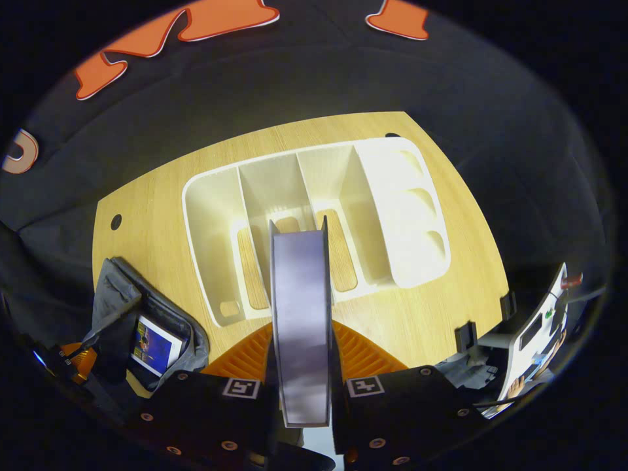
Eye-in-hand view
quick q: the surface at (309,325) under 8 inches from the cam? True or false? -> True.
quick q: the surface at (316,320) under 10 inches from the cam? True or false? -> True.
quick q: the surface at (339,376) under 2 inches from the cam? True or false? -> False.
quick q: the surface at (166,277) under 30 inches from the cam? True or false? -> True.
quick q: the surface at (418,333) under 10 inches from the cam? True or false? -> False.
quick q: the surface at (337,300) under 7 inches from the cam? True or false? -> False.
Distance of the surface at (430,140) relative to the surface at (316,320)? Report lengths in inches. Round it. Number only. -> 25
the surface at (430,140) further than 12 inches from cam
True or false? -> True.
